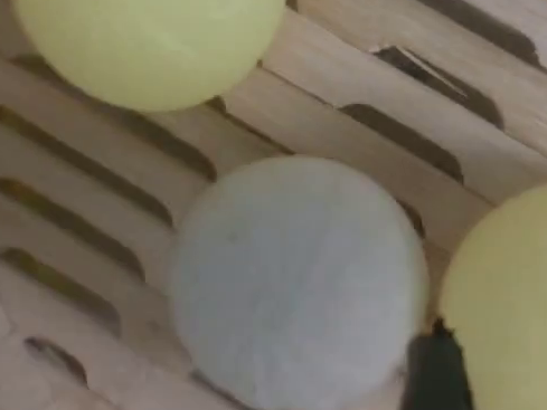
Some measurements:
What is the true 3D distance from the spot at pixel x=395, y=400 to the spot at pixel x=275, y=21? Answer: ~9.0 cm
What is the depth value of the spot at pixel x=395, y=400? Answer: ~23.2 cm
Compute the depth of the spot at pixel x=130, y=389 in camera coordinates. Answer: ~24.9 cm
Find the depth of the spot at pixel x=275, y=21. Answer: ~22.0 cm
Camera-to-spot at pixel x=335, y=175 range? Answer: ~21.1 cm
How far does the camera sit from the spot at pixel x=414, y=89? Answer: ~22.3 cm
